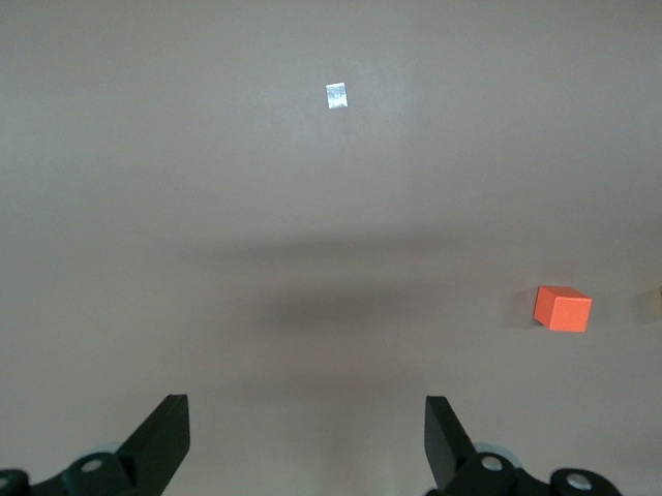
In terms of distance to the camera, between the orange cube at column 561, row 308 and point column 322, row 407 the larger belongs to point column 322, row 407.
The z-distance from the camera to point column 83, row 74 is 20.3 in.
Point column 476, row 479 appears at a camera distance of 3.9 in.
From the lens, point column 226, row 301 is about 23.0 in away.
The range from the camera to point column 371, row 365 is 23.9 in.
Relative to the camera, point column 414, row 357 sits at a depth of 23.8 in.
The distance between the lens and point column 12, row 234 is 22.1 in.
